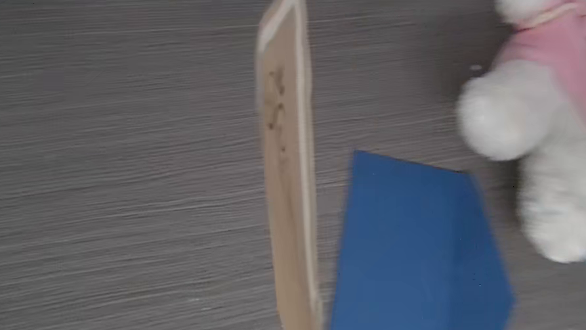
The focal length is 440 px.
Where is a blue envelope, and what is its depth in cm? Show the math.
Position in the image: (424, 300)
Edge pixels: (336, 281), (510, 310)
Size in the image = √((510 − 336)² + (310 − 281)²) = 176 px
Physical size ≈ 16.7 cm
Depth = focal length × physical size ÷ size in the image = 440 × 16.7 ÷ 176 = 41.8 cm
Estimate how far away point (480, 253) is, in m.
0.427
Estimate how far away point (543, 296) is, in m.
0.430
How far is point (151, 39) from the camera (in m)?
0.445
